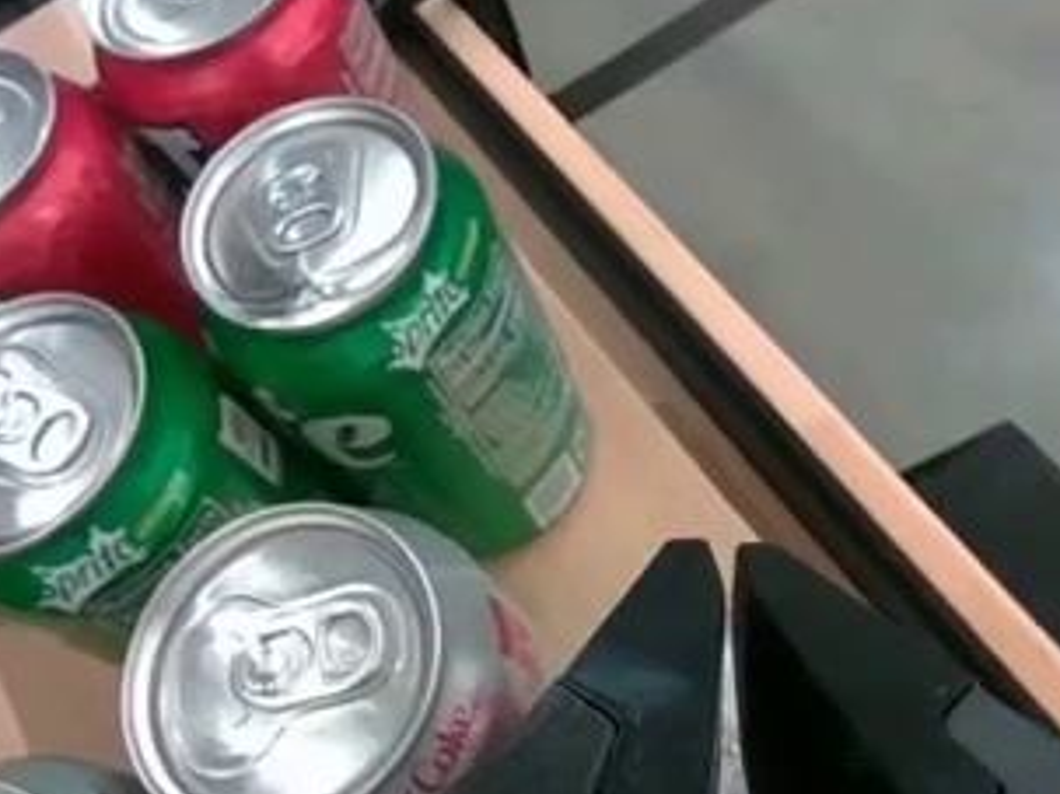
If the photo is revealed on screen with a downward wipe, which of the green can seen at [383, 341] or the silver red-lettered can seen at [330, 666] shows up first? The green can
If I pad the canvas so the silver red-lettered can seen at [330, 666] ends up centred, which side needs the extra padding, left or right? Left
